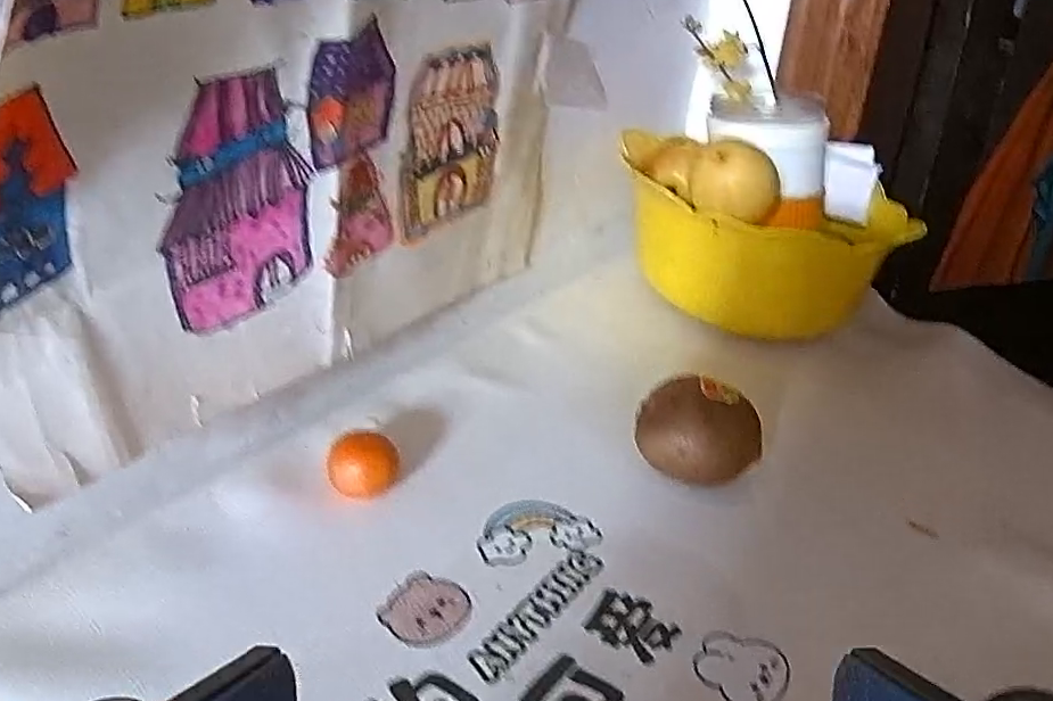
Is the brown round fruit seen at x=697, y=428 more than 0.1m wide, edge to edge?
no
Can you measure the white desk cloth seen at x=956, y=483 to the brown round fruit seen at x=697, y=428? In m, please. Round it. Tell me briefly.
Approximately 0.18m.
